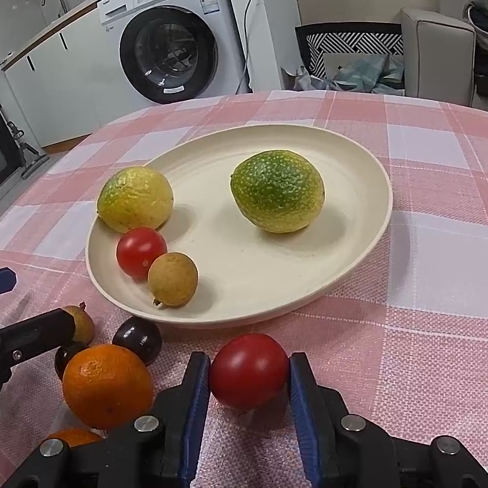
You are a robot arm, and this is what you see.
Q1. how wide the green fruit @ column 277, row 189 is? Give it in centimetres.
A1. It measures about 4.7 cm.

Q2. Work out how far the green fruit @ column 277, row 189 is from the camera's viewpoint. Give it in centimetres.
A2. Depth: 15.6 cm.

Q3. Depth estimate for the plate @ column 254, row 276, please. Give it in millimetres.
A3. Maybe 174 mm.

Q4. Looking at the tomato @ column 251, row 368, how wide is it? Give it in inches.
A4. Something like 1.2 in.

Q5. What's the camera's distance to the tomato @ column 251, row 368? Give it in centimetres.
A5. The tomato @ column 251, row 368 sits about 10.9 cm away.

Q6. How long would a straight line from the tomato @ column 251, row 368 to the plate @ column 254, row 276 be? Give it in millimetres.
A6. 73 mm

